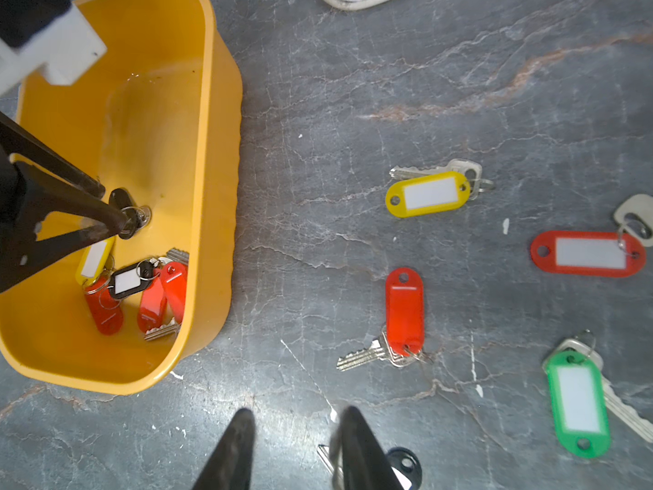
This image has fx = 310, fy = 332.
Prompt: Suppose a hand presses on the camera-view left side of the red-tagged key @ (405, 319) and shoves it sideways; will the red-tagged key @ (405, 319) go toward the gripper or away from the gripper?
Response: away from the gripper

Prompt: Would the yellow-tagged key @ (439, 192) get closer to the centre if the camera's view shifted right?
Response: yes

